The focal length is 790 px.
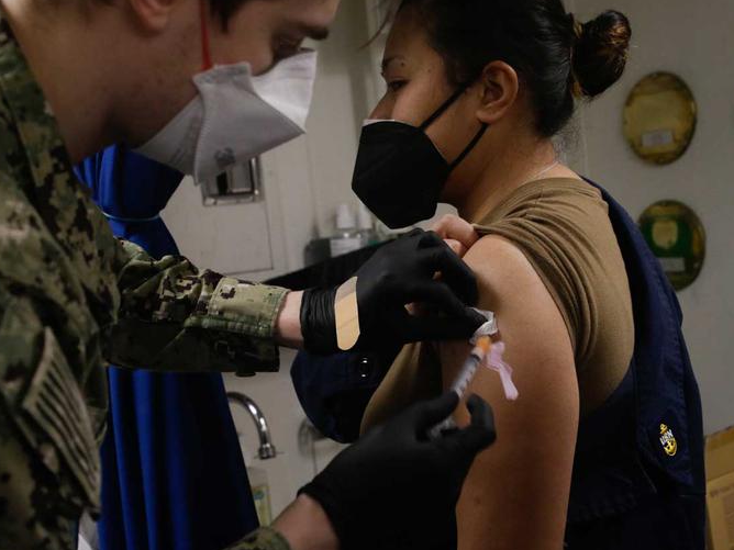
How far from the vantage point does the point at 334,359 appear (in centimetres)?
134

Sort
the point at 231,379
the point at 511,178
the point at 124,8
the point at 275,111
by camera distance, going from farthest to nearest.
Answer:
the point at 231,379
the point at 511,178
the point at 275,111
the point at 124,8

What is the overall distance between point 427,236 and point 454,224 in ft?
0.35

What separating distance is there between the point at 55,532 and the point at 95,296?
23 centimetres

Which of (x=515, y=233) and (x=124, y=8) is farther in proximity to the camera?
(x=515, y=233)

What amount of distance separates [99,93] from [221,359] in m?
0.45

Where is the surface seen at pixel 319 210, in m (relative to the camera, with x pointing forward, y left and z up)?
(2.44, 0.15, 0.20)

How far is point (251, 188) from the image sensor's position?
2.31 metres

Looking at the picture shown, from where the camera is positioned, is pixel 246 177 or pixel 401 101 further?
pixel 246 177

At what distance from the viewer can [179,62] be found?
31.3 inches

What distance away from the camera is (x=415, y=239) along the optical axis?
1008 millimetres

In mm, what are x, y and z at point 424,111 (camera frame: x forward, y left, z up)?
(1228, -90, 255)

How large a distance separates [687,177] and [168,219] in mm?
1497

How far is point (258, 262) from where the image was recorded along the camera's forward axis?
2324 millimetres

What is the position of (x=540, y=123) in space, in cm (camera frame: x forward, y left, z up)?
(123, -27, 24)

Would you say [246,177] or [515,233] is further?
[246,177]

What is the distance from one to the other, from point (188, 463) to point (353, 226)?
120 centimetres

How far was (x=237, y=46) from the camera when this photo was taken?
82cm

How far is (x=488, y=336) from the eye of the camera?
95cm

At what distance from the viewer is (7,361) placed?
0.59 metres

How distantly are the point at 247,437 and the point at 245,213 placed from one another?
643 mm

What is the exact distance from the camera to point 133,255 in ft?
3.72

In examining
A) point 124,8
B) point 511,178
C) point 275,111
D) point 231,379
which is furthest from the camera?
point 231,379
